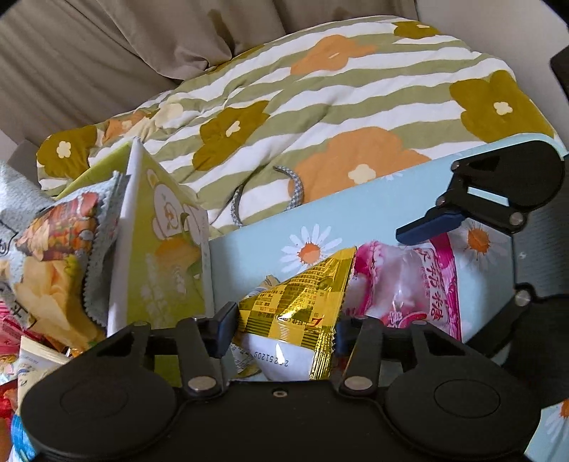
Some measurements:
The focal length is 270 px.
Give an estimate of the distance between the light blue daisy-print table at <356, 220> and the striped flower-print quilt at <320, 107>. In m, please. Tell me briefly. Just about 0.444 metres.
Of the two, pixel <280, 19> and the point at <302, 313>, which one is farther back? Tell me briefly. Pixel <280, 19> sits farther back.
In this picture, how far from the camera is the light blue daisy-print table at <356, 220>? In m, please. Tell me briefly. Close to 0.217 metres.
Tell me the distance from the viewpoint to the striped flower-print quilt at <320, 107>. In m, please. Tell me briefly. Roughly 0.544 metres.
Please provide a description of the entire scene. A black gripper reaches towards shiny packets resting on a light blue surface printed with daisies. To the left stands a yellow box, with several colourful packets on its far side. Behind the surface lies a fabric with wavy green and white stripes and large flowers, and grey-brown fabric is visible at the upper left.
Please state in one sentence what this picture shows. The picture shows a black gripper at a gold-and-white packet on a light blue daisy-print surface, with a pink packet beside it and a yellow box of packets to the left.
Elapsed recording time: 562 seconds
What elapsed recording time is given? 562 seconds
